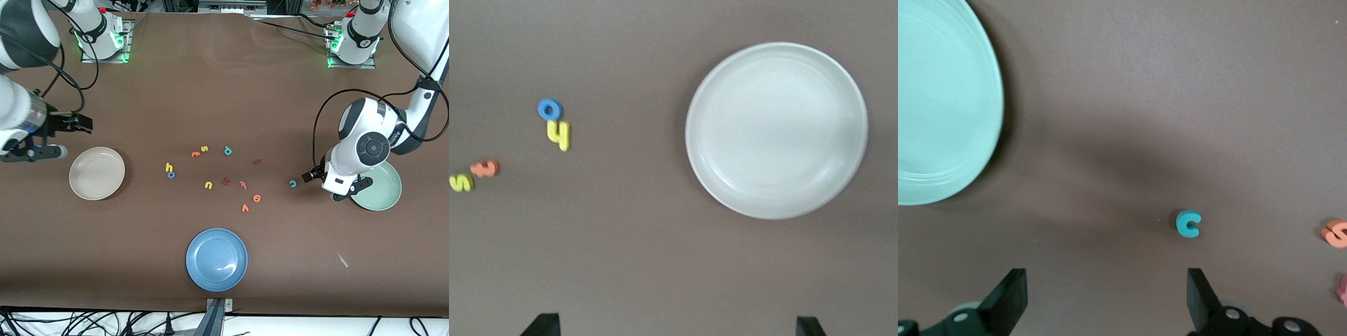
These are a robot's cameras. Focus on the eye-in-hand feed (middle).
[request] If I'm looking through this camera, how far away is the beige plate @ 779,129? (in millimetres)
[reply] ~452 millimetres
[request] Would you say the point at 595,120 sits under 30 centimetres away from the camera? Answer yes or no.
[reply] no
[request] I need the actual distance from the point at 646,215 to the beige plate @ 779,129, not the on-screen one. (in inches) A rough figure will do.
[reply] ~8 inches
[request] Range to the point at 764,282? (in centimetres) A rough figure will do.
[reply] ~52 centimetres
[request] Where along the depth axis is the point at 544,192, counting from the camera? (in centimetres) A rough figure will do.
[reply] ~52 centimetres
